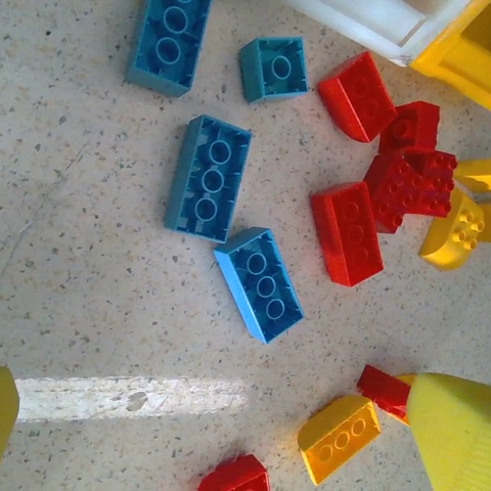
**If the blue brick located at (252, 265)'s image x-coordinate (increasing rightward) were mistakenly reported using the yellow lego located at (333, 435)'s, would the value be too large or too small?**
too large

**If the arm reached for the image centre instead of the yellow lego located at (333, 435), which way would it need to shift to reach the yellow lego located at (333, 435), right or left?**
right

